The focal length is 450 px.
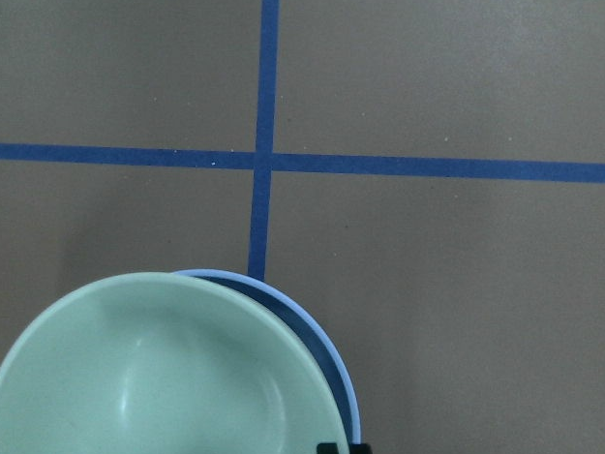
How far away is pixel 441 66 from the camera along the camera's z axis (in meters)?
0.24

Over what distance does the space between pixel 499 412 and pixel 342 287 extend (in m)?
0.10

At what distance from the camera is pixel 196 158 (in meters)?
0.26

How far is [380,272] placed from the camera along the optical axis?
0.24 metres

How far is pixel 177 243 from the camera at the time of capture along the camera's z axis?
257 millimetres

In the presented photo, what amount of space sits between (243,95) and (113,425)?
0.18 metres

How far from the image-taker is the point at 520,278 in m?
0.23

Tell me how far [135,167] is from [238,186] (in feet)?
0.21

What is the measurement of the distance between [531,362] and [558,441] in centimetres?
4.2

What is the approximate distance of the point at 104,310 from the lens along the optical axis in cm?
19.1

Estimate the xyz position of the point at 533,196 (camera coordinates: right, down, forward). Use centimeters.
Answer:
(12.1, -1.6, 23.4)

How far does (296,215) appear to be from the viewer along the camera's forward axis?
0.25 m

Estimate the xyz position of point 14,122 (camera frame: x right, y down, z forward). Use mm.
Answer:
(-178, -64, 275)

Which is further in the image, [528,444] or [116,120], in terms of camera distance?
[116,120]

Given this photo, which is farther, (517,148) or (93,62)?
(93,62)

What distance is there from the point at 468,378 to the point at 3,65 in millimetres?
331

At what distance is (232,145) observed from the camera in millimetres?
256

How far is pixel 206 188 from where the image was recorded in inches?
10.11

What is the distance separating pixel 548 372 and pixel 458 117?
5.55 inches

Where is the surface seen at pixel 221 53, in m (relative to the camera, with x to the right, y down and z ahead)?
(-0.047, -0.101, 0.259)

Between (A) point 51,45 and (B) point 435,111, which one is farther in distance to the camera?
(A) point 51,45
